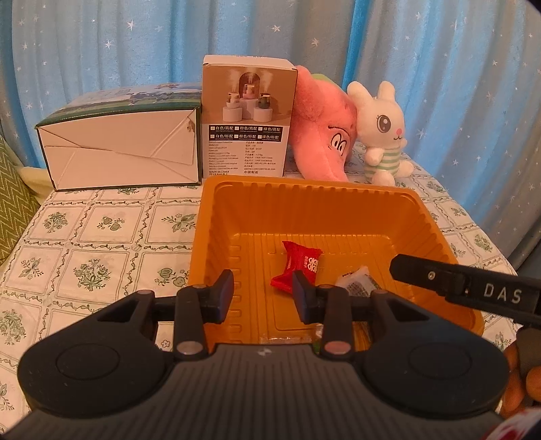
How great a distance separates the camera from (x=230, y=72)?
30.1cm

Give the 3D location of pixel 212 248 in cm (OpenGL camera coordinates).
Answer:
(-4.5, -3.0, -21.5)

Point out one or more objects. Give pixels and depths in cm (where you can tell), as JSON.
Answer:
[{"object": "white rabbit plush", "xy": [381, 131], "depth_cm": 36.6}, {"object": "white packet", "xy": [355, 280], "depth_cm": 24.6}, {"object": "pink plush", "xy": [325, 131], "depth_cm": 38.8}, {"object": "orange plastic tray", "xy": [305, 206], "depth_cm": 29.3}, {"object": "tall printed carton", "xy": [248, 119], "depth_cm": 35.0}, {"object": "red snack packet", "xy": [301, 268]}]

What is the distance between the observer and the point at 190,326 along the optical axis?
0.228ft

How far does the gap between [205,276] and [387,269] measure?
0.733ft

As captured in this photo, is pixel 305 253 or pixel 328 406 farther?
pixel 305 253

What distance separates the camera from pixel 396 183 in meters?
0.456

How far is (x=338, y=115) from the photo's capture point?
38.3 centimetres

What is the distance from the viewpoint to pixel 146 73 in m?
0.565

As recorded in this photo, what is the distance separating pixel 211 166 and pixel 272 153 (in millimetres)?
98

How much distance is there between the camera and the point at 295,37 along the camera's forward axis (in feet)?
1.581

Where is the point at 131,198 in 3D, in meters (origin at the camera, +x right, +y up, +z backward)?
(-0.197, 0.023, -0.340)

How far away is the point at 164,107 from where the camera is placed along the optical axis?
0.298m

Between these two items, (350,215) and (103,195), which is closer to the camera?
(350,215)

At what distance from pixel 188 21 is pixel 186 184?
496 millimetres

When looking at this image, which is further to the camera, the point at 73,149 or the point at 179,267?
the point at 73,149

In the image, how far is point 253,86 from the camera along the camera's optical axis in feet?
1.045

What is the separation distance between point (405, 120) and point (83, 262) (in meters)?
0.807
